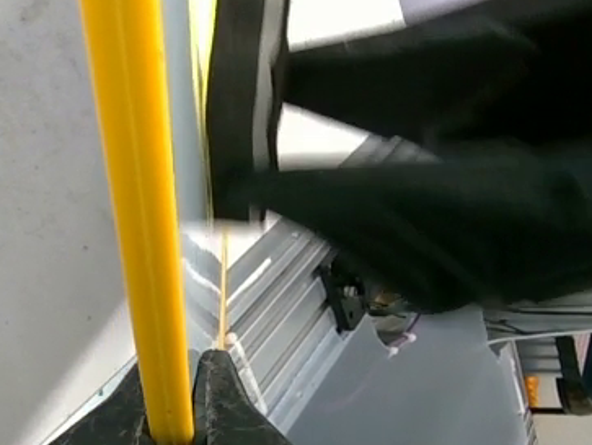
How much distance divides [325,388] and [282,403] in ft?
0.207

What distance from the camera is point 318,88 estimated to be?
19.5 centimetres

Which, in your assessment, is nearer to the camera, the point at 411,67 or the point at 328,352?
the point at 411,67

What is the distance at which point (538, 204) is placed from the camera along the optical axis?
0.154 meters

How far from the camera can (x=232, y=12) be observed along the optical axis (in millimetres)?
152

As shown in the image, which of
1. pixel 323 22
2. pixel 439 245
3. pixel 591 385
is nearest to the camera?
pixel 439 245

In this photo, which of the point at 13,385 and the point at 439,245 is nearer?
the point at 439,245

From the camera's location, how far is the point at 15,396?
0.933ft

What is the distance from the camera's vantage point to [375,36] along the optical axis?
18.2 centimetres

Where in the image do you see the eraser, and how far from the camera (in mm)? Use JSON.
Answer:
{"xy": [247, 74], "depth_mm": 153}

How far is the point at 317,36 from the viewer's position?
580 mm

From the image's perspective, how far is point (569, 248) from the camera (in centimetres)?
16.3

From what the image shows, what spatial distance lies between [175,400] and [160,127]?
4.0 cm

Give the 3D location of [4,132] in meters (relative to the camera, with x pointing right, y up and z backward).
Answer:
(-0.141, 0.044, -0.300)

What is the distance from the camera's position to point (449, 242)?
17.8 centimetres

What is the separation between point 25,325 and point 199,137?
18.3 centimetres

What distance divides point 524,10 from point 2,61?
0.240 metres

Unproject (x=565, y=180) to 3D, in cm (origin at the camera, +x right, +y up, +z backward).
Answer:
(5.9, 0.9, -15.3)
